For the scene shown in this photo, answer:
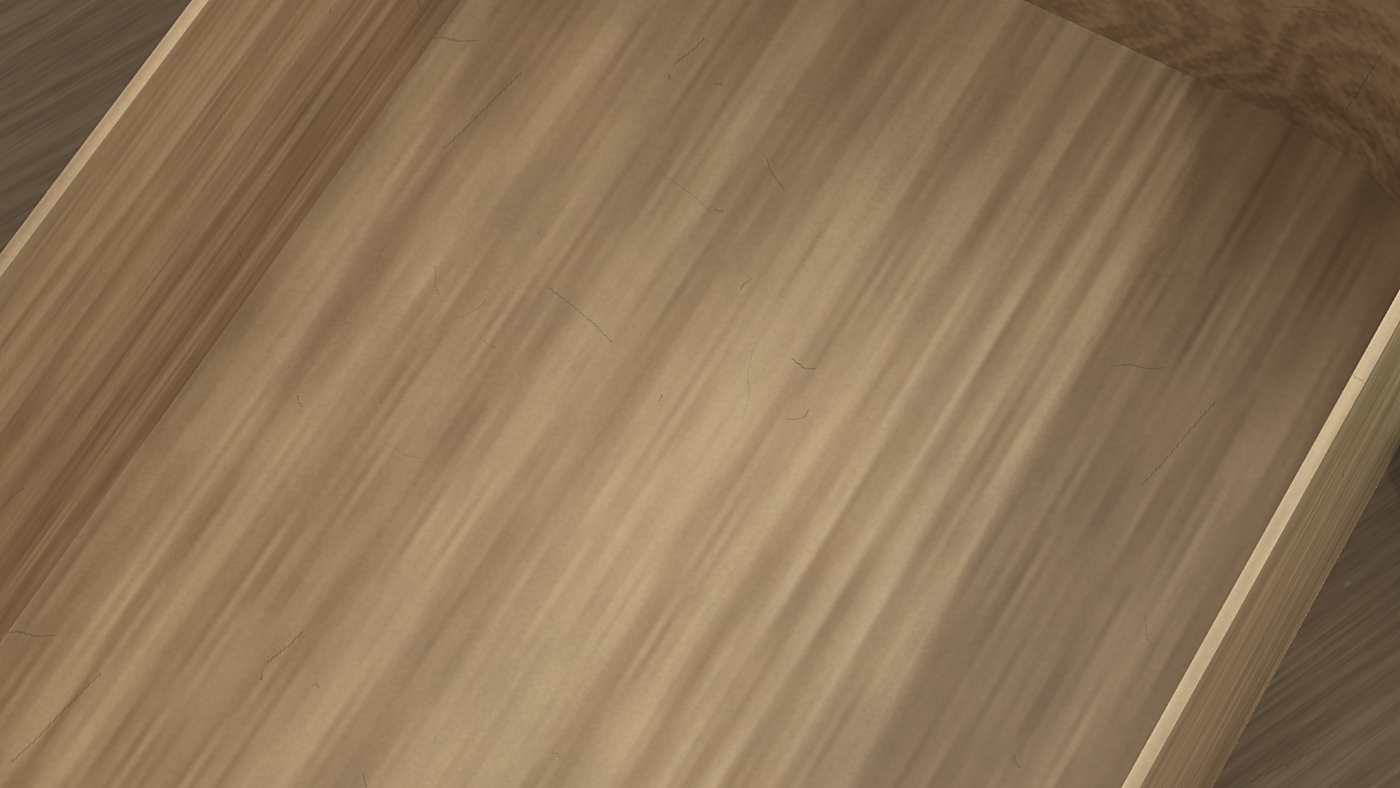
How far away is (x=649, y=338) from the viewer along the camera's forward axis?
70.2 centimetres

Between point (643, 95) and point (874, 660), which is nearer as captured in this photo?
point (874, 660)

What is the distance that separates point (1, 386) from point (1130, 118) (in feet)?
0.665

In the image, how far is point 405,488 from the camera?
2.256 ft

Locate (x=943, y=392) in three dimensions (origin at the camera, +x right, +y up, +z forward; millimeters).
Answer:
(39, 0, 698)

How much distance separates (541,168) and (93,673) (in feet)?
0.376

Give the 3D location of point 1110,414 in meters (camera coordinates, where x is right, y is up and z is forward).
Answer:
(0.065, -0.003, 0.697)

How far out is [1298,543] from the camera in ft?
2.035

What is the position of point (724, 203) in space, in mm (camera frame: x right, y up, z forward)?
(4, 31, 715)

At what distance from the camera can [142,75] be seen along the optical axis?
627 millimetres

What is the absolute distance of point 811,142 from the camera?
722 millimetres

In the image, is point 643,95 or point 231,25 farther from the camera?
point 643,95

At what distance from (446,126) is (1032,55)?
0.099 meters

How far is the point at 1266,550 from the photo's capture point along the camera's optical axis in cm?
59.1

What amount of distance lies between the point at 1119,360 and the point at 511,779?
12.2 centimetres

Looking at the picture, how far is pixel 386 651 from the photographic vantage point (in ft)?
2.209

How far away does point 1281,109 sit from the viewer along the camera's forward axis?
72.4cm

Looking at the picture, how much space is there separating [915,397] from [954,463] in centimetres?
1.3

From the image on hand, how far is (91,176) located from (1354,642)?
0.686ft

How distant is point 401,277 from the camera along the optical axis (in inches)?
27.84
